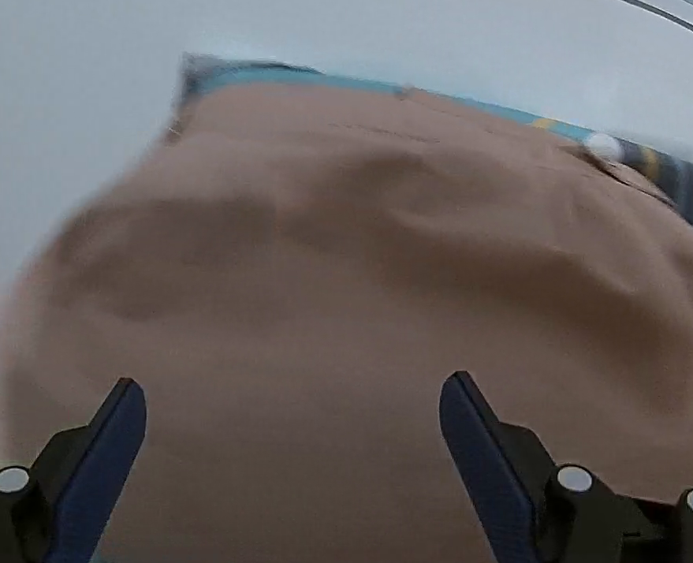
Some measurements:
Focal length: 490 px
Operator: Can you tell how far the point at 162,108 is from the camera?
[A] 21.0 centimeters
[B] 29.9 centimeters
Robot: B
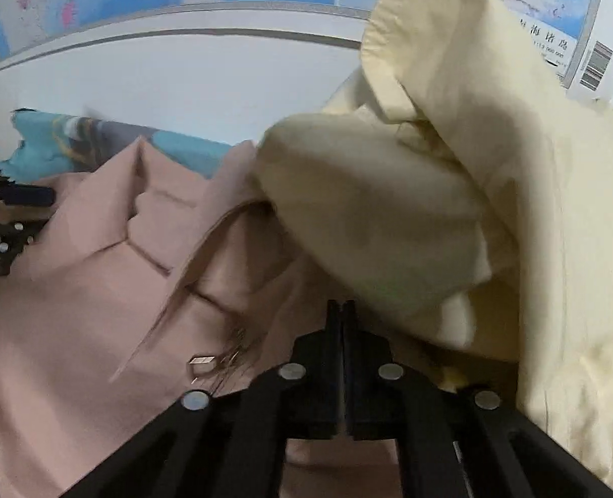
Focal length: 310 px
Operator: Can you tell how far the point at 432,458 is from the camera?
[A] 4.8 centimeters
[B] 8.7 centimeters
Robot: A
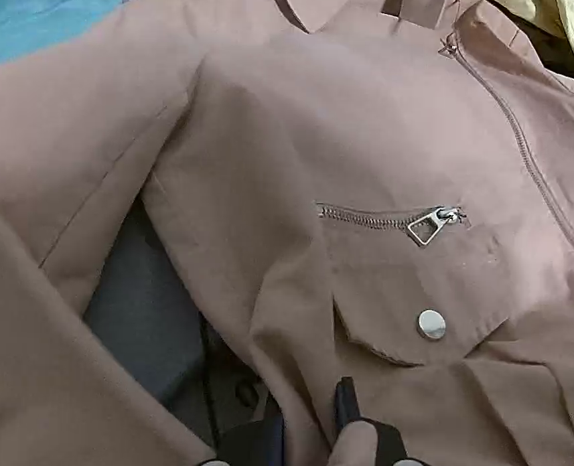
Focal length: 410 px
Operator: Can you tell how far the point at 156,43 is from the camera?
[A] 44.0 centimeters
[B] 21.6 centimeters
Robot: B
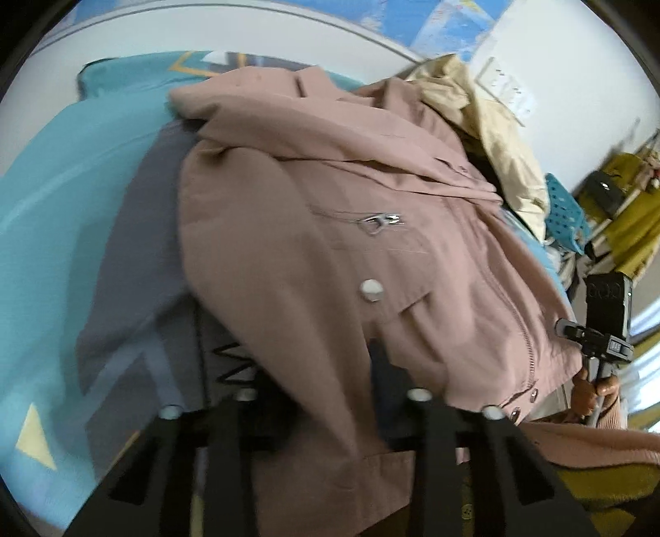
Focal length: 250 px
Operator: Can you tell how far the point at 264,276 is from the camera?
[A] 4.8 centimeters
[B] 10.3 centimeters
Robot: B
